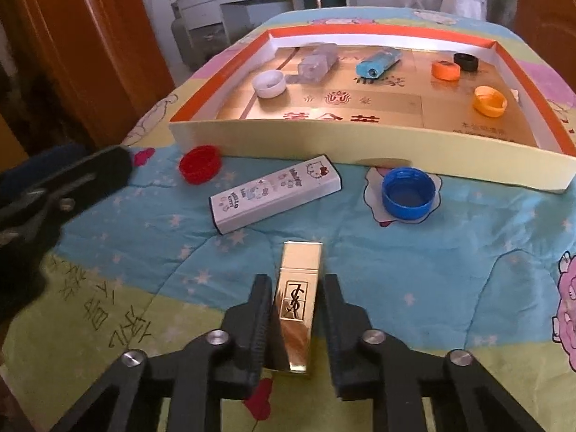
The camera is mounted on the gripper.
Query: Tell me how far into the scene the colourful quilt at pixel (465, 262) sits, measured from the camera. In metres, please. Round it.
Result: Looks like 0.12 metres.
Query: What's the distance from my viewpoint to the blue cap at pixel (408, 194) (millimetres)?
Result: Around 149 millimetres.
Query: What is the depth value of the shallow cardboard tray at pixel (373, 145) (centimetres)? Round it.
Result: 16 centimetres from the camera.
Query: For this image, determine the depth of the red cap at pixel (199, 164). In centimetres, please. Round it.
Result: Estimated at 19 centimetres.
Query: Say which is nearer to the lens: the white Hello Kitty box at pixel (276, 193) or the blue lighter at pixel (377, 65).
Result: The white Hello Kitty box is in front.
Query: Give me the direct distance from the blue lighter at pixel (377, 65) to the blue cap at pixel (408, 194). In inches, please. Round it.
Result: Around 6 inches, point to point.
